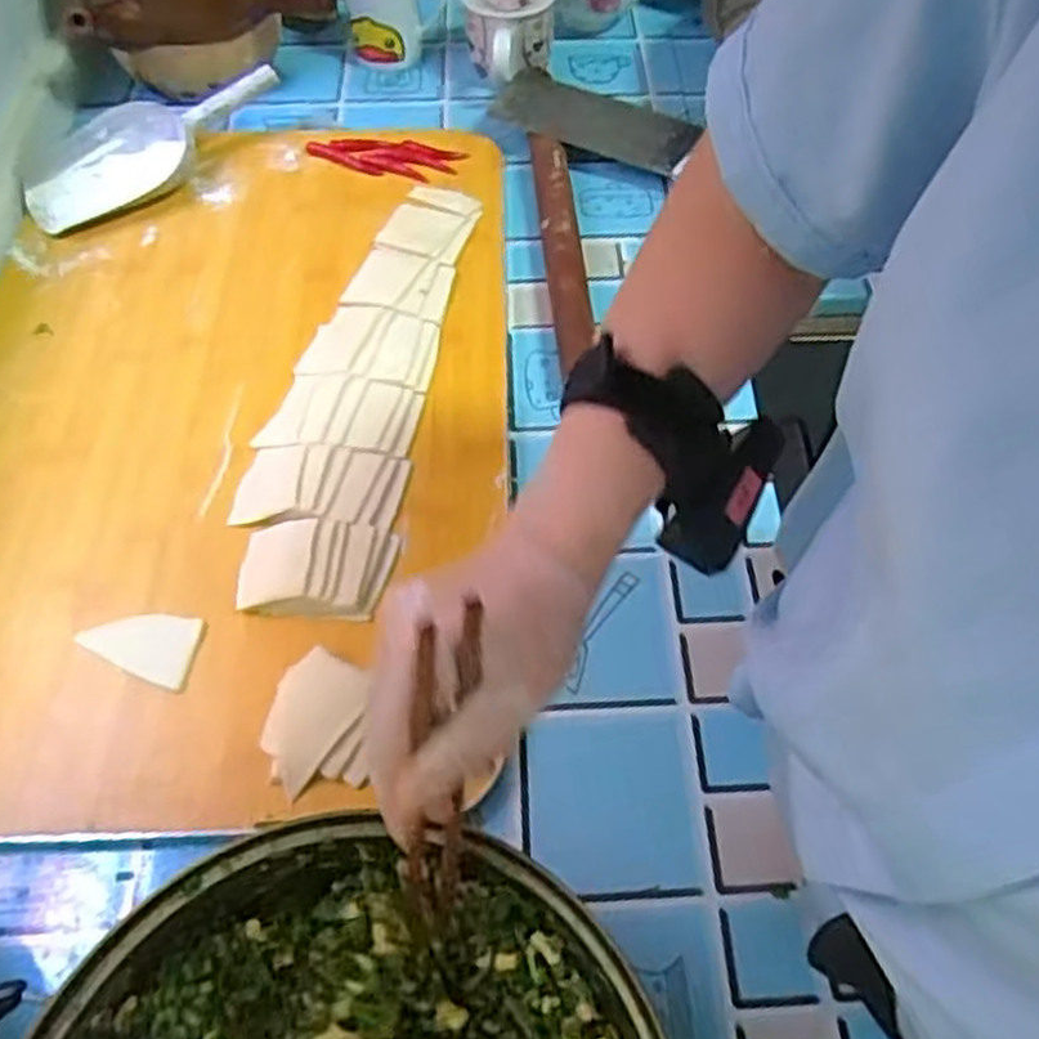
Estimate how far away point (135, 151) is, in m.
0.78
